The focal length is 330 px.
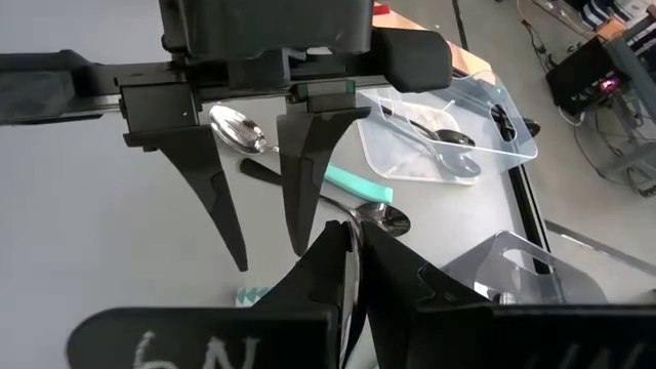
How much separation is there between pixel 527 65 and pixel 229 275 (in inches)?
147.29

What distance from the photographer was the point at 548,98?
299.4 centimetres

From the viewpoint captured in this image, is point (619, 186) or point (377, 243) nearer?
point (377, 243)

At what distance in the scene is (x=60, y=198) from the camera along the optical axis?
0.225 metres

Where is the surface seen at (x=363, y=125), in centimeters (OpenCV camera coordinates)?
(4.4, -6.6, 39.6)

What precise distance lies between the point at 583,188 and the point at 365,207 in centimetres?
283.8

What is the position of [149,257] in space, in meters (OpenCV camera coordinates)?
(-0.124, 0.053, 0.231)

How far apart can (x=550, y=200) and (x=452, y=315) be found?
257.4 centimetres

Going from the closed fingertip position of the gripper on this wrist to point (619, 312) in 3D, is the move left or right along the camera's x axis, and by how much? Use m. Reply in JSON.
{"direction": "right", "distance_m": 0.022}

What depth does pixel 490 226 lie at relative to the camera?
0.411 meters

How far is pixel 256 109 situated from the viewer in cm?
33.9

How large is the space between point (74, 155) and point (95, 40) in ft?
0.402

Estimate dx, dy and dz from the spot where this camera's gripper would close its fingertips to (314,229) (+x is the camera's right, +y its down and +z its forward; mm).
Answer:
(-21, 24, 192)

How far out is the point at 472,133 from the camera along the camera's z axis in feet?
1.573

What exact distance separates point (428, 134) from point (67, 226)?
1.271 ft

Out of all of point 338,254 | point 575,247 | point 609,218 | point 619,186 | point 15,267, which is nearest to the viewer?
point 338,254

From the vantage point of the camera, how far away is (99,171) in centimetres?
24.5

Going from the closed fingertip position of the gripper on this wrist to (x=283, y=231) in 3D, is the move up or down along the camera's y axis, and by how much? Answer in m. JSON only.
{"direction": "down", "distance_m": 0.024}

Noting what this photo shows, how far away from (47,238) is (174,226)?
7.5cm

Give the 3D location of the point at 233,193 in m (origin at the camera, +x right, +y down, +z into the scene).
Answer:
(-0.079, 0.010, 0.283)

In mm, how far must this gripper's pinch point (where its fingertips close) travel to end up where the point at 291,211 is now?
64

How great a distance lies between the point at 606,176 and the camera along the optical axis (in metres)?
2.708

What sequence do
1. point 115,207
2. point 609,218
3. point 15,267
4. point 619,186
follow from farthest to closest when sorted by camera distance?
point 619,186 > point 609,218 > point 115,207 > point 15,267

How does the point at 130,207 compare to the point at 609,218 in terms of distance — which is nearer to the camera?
the point at 130,207

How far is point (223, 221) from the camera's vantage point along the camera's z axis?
145mm

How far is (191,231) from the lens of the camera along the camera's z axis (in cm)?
25.3

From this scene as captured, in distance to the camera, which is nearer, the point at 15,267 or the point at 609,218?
the point at 15,267
